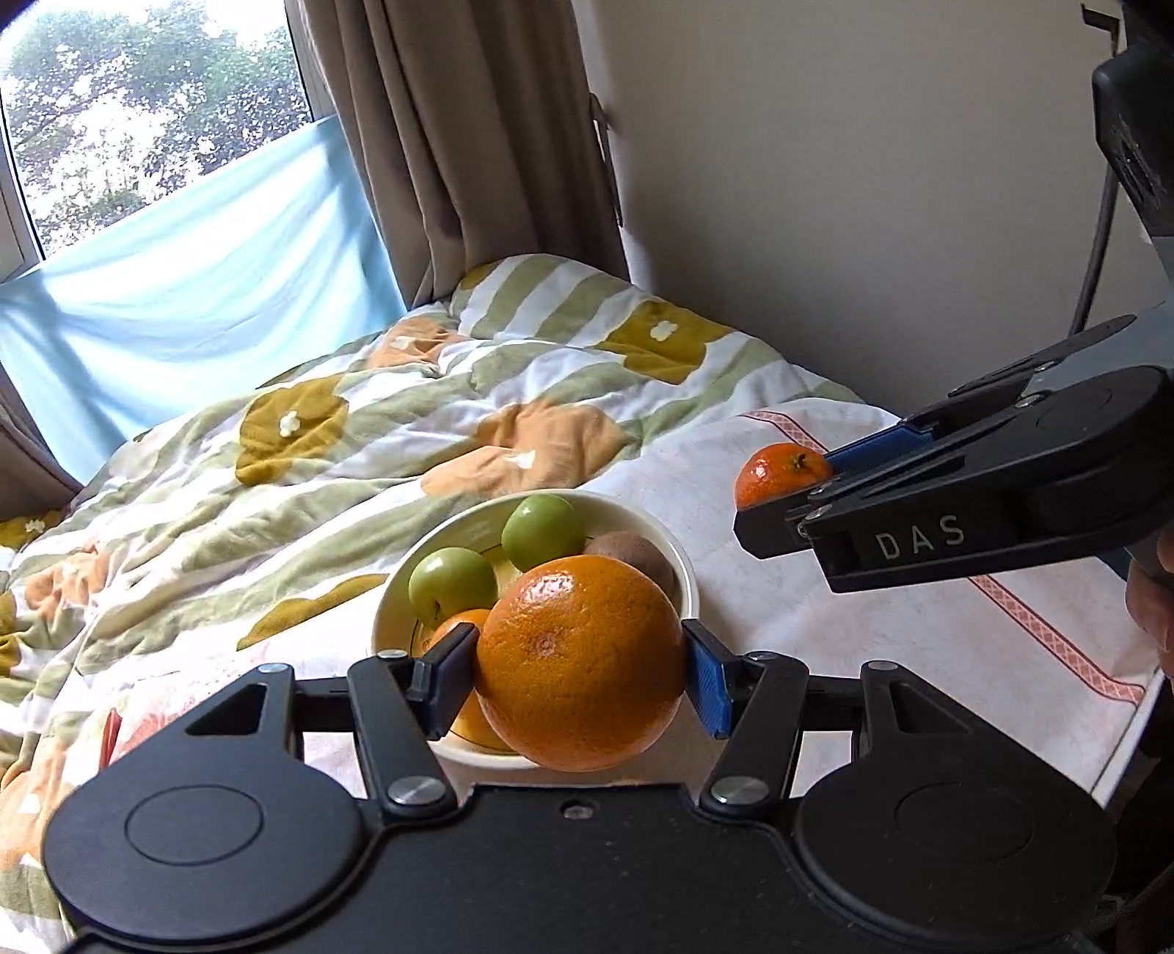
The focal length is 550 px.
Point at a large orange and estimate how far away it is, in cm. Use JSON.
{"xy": [580, 650], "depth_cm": 11.8}
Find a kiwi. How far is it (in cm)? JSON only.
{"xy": [642, 548], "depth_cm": 31.9}
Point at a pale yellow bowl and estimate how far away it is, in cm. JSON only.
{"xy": [475, 528], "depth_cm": 38.4}
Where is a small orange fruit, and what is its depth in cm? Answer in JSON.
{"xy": [780, 468], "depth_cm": 17.5}
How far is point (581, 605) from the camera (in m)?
0.12
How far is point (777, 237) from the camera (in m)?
0.92
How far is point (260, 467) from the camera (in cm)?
84.5
